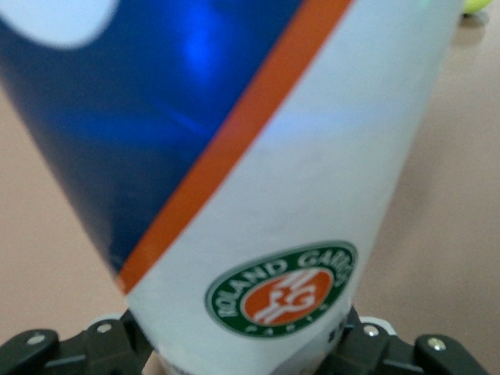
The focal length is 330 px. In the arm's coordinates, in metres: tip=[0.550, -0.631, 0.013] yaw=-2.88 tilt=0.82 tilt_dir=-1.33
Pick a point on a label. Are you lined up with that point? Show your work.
Label: pixel (274, 295)
Spot straight below the gripper: (249, 317)
Gap right in the image ≈ 0.011 m
Gap up in the image ≈ -0.035 m (as if seen from straight overhead; perspective puts the point's pixel above the landing spot)
Image right, in the arm's axes = (cos(yaw), sin(yaw)) = (cos(-2.88), sin(-2.88)) = (-0.966, -0.259)
Image up, in the arm's axes = (-sin(yaw), cos(yaw)) = (0.259, -0.966)
Move = gap right × image right + gap up × image up = 0.011 × (-0.966, -0.259) + (-0.035) × (0.259, -0.966) = (-0.020, 0.031) m
New position = tip + move = (0.550, -0.631) + (-0.020, 0.031) = (0.530, -0.600) m
Distance to move = √((-0.020)² + 0.031²) = 0.037 m
Lined up (within 0.02 m)? 0.037 ≥ 0.02, so no
